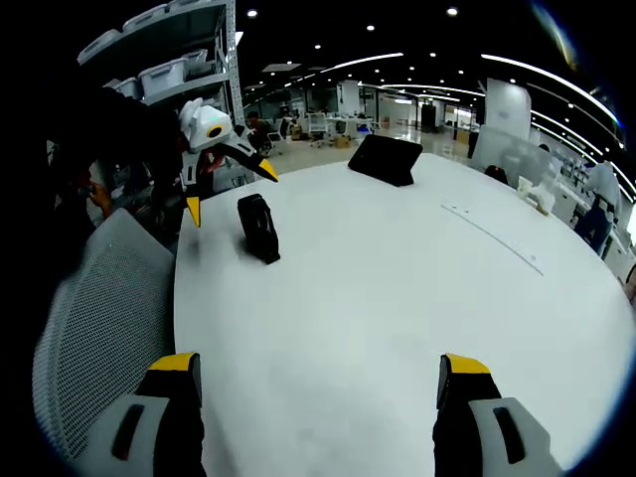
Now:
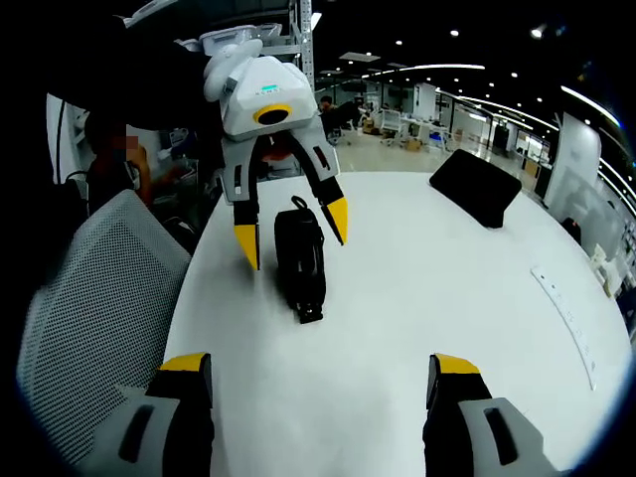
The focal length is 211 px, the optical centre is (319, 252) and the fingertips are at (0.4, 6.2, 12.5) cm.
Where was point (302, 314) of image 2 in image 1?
[266, 258]
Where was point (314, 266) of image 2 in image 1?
[267, 224]
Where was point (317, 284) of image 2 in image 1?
[271, 234]
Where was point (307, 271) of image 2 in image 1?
[263, 227]
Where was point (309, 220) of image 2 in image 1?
[258, 197]
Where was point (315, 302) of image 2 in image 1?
[273, 250]
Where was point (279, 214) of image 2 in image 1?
[239, 200]
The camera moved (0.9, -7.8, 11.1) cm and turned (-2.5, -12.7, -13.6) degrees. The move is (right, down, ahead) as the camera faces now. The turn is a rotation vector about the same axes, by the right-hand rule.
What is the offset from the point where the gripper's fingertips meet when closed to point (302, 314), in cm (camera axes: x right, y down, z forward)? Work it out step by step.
Same point in image 1: (266, 258)
Lens distortion: small
Without the rotation = (266, 258) rotated by (2.5, 12.7, 13.6) degrees = (315, 242)
Shift in y = 242 - 314 = -72 px
Pixels from centre = 242 - 252 = -10 px
Depth = (focal length × move down - pixels from centre × move ahead) / shift = (211 × (-7.8) - (-10) × 11.1) / (-72) = (-1645.8 - (-111)) / (-72) = -1534.8 / (-72) = 21.3 cm
Right of the camera ≈ -1.8 cm
Down from the camera ≈ 6.5 cm
From the fingertips = (right, down, depth) - fingertips = (-1.8, 6.5, 21.3) - (0.4, 6.2, 12.5) = (-2.2, 0.3, 8.8) cm
Would closing now pinch that exact spot? no
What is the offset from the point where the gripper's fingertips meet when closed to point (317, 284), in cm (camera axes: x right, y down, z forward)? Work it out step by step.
Same point in image 1: (271, 234)
Lens distortion: small
Without the rotation = (271, 234) rotated by (2.5, 12.7, 13.6) degrees = (325, 220)
Shift in y = 220 - 284 = -64 px
Pixels from centre = 220 - 252 = -32 px
Depth = (focal length × move down - pixels from centre × move ahead) / shift = (211 × (-7.8) - (-32) × 11.1) / (-64) = (-1645.8 - (-355.2)) / (-64) = -1290.6 / (-64) = 20.2 cm
Right of the camera = (x - centre x) × depth / focal length = (317 - 319) × 20.2 / 211 = -0.2 cm
Down from the camera = (y - centre y) × depth / focal length = (284 - 252) × 20.2 / 211 = 3.1 cm
From the fingertips = (right, down, depth) - fingertips = (-0.2, 3.1, 20.2) - (0.4, 6.2, 12.5) = (-0.6, -3.1, 7.7) cm
Would closing now pinch that exact spot? no
